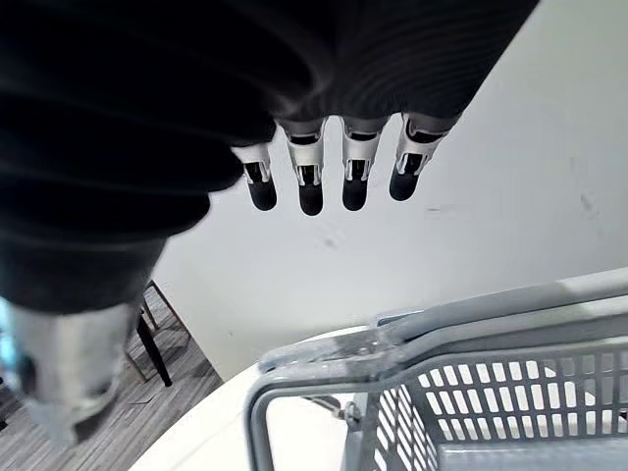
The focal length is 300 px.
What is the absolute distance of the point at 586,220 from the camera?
0.388m

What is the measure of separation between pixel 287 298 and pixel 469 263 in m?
0.366

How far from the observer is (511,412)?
0.995ft

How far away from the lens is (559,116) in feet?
1.143

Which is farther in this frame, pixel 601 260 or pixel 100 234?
pixel 601 260

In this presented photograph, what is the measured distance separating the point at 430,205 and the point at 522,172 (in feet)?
0.394

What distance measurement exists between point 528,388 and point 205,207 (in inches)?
13.90

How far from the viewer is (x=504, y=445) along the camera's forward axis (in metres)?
0.311

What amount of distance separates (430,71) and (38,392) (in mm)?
117

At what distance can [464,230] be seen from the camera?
45.7cm

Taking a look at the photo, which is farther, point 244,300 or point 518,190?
point 244,300

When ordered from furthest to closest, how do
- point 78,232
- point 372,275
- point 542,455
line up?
point 372,275, point 542,455, point 78,232

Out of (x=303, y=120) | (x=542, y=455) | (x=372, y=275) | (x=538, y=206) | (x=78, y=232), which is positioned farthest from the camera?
(x=372, y=275)

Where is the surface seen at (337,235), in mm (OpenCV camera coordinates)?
(54, -19, 551)

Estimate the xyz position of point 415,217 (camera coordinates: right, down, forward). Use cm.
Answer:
(17.3, -4.5, 48.0)

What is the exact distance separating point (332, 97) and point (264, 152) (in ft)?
0.229

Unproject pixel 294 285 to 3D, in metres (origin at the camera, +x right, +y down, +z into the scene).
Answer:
(-0.028, 0.085, 0.637)

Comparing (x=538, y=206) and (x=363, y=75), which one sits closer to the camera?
(x=363, y=75)

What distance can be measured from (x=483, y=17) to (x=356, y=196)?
12.6cm

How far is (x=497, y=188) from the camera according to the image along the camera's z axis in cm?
41.2

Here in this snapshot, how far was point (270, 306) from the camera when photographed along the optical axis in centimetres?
68.5

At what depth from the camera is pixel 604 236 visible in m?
0.390

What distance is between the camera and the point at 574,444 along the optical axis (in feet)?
0.919
